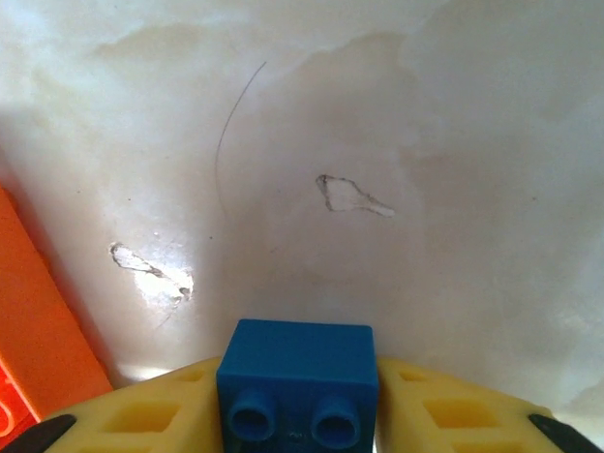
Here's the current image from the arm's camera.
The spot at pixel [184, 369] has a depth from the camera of 81 millimeters.
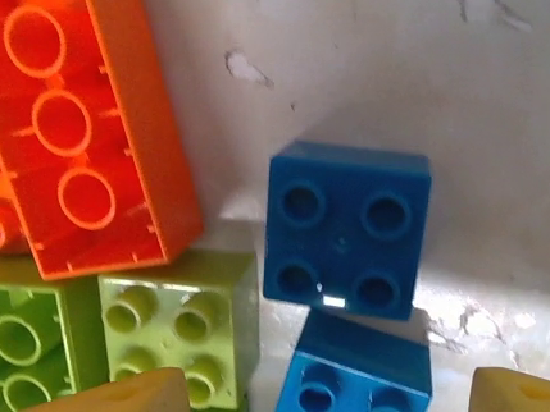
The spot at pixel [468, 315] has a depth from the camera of 117 millimeters.
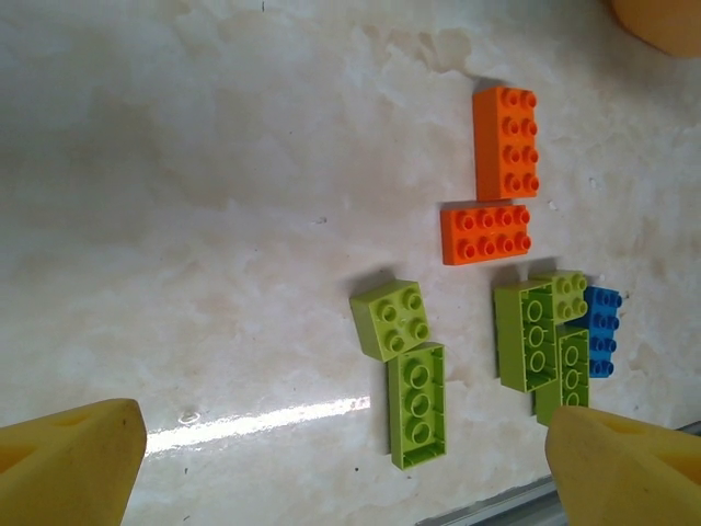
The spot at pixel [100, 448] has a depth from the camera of 79 millimeters.
